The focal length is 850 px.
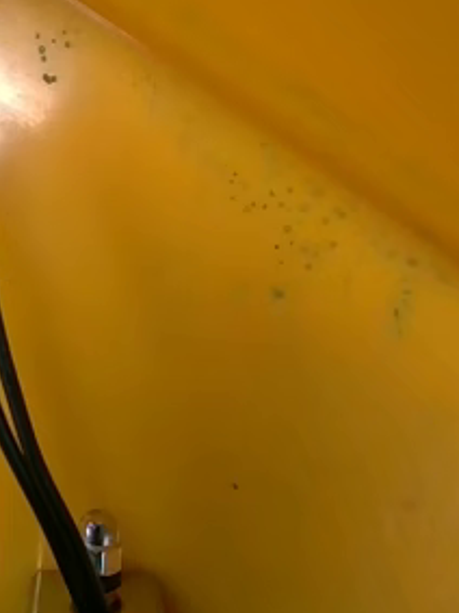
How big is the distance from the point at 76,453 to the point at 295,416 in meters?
0.028

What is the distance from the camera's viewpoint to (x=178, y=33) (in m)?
0.093

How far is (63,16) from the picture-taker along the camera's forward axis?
3.95 inches

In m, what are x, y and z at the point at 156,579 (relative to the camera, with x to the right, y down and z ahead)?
(-0.009, 0.034, 0.107)

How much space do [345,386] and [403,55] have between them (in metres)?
0.048

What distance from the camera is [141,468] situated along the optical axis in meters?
0.106

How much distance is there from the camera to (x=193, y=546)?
0.353 ft

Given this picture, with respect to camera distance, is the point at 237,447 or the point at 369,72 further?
the point at 237,447

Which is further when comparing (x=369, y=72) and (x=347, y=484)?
(x=347, y=484)

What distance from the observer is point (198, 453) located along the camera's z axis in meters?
0.107

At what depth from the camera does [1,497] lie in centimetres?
10.2

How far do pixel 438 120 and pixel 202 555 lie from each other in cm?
5.9

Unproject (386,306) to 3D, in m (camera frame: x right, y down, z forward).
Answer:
(0.019, 0.000, 0.111)

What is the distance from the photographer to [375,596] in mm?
113

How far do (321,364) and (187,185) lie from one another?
0.028 meters

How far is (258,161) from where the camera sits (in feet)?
0.349

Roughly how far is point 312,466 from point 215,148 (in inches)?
1.63

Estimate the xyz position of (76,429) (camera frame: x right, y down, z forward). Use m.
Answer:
(-0.019, 0.015, 0.104)

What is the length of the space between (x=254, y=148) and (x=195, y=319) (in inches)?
0.88

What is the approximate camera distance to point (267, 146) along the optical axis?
0.349ft

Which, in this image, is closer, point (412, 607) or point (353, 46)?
point (353, 46)
